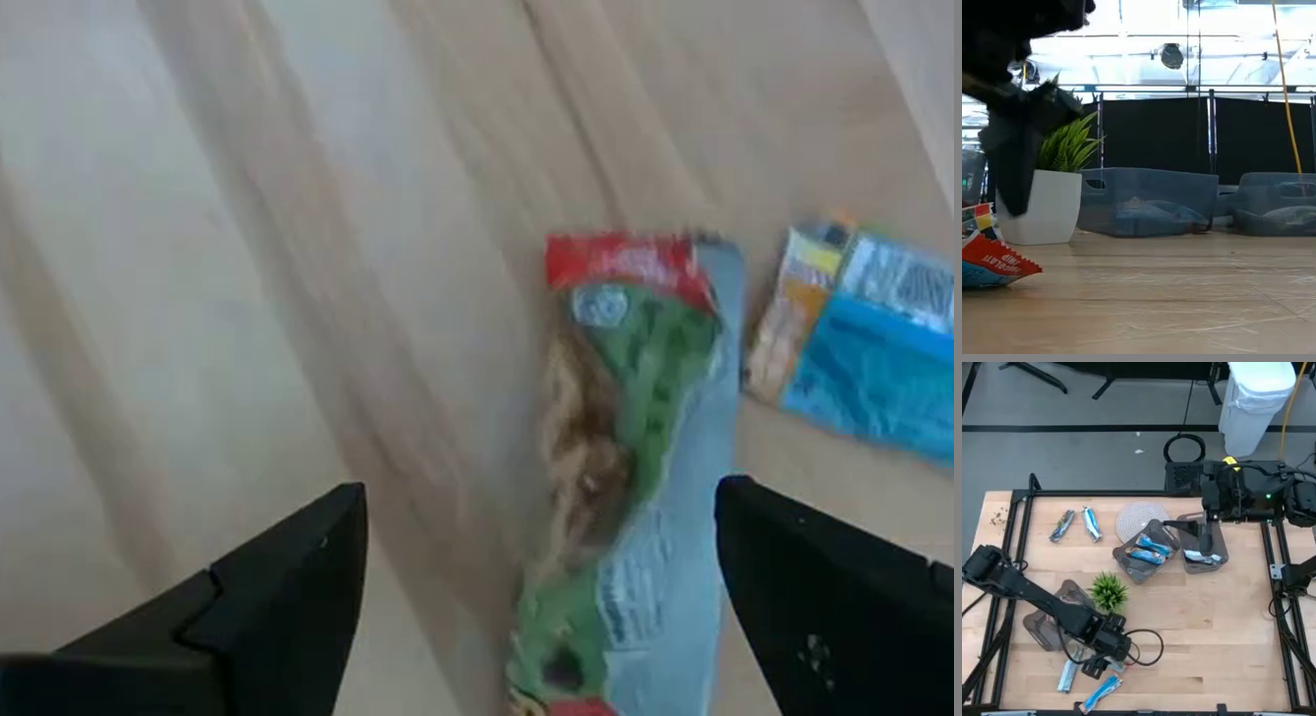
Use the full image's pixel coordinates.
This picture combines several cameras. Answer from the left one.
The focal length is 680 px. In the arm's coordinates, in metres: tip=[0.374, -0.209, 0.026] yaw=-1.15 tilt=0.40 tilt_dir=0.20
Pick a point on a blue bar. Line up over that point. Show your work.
Blue bar: at (948, 366)
Where the gripper would land: (510, 483)
Offset right in the image ~ 0.084 m
Offset up in the image ~ 0.023 m
Image right, in the arm's axes = (cos(yaw), sin(yaw)) = (cos(-1.15), sin(-1.15)) = (0.408, -0.913)
Image up, in the arm's axes = (-sin(yaw), cos(yaw)) = (0.913, 0.408)
Move = offset right * image right + offset up * image up = 0.084 * (0.408, -0.913) + 0.023 * (0.913, 0.408) = (0.055, -0.067) m
Goal = tip + move = (0.374, -0.209) + (0.055, -0.067) = (0.429, -0.276) m
Length of the move = sqrt(0.055**2 + (-0.067)**2) = 0.087 m
Lined up to begin with (within 0.02 m)? 0.087 >= 0.02, so no
